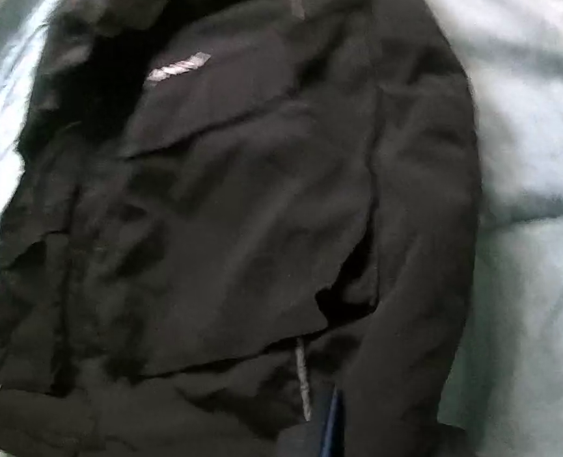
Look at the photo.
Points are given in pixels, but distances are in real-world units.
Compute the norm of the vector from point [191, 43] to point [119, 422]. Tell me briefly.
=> About 26.2 centimeters, straight-line.
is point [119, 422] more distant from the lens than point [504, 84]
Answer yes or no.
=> Yes.
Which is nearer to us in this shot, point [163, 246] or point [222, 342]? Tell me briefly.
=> Point [222, 342], by the look of it.
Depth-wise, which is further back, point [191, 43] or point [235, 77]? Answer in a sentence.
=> Point [191, 43], it's more distant.
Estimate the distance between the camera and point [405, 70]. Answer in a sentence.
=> I'd estimate 16.2 centimeters.
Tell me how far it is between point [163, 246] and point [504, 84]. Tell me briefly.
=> Somewhere around 19.5 centimeters.
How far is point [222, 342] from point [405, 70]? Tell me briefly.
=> Around 14.4 centimeters.
